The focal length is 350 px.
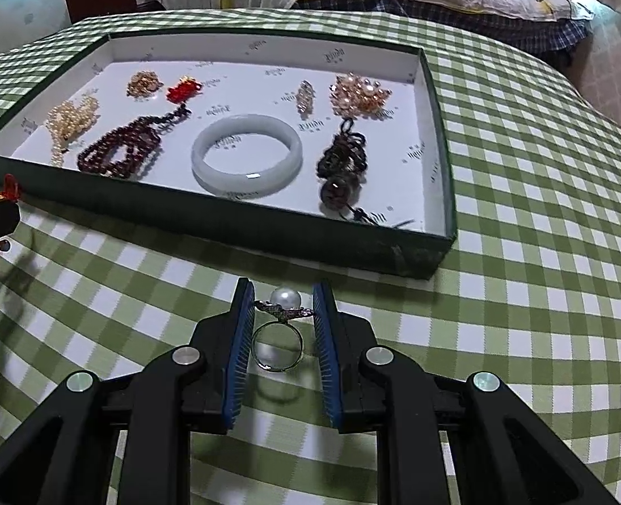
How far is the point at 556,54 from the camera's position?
1.10m

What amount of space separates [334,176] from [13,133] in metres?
0.27

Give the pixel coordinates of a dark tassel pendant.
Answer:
(341, 170)

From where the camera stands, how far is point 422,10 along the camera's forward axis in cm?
61.0

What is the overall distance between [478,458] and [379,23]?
20.72 inches

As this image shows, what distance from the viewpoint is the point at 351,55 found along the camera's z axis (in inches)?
10.74

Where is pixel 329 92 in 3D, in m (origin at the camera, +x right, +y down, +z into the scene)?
(0.017, -0.129, 0.263)

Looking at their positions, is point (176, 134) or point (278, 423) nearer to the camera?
point (278, 423)

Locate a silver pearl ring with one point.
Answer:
(281, 325)

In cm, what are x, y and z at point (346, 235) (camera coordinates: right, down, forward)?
(1.5, -0.7, 14.8)

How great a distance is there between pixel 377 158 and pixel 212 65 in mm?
192

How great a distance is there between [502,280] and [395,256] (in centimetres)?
7.0

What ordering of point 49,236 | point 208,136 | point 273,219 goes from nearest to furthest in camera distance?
point 273,219 < point 49,236 < point 208,136

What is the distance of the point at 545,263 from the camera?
177mm

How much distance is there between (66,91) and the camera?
0.25 m

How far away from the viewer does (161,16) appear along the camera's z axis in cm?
40.2

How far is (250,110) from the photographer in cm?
24.4

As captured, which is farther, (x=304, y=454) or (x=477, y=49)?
(x=477, y=49)

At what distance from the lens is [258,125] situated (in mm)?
224

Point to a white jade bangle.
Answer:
(246, 160)
